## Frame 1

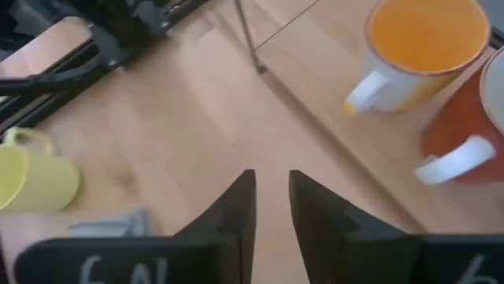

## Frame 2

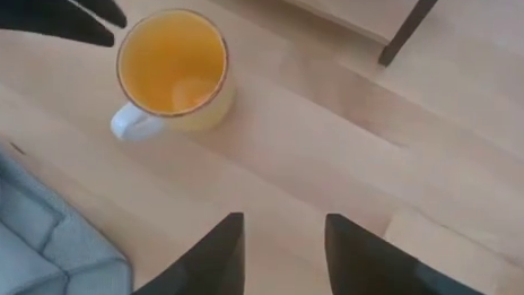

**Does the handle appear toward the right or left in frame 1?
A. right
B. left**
A

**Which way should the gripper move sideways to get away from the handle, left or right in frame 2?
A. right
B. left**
A

